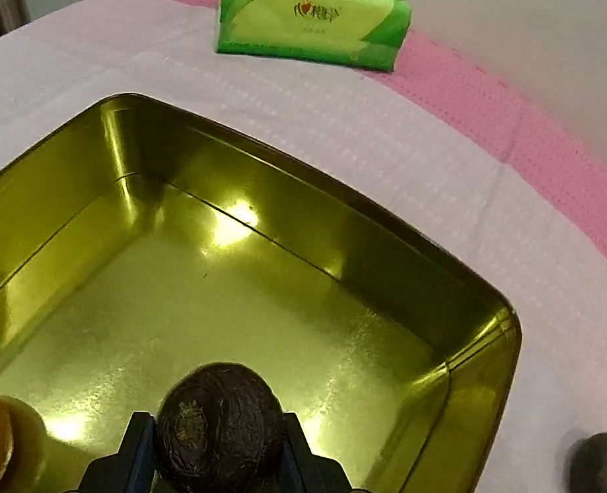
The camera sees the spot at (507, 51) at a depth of 33 centimetres.
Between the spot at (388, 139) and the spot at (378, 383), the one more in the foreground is the spot at (378, 383).
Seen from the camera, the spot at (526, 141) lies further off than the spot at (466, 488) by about 21 centimetres.
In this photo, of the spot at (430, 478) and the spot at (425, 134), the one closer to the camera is the spot at (430, 478).
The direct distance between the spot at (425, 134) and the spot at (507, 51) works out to 19 centimetres.
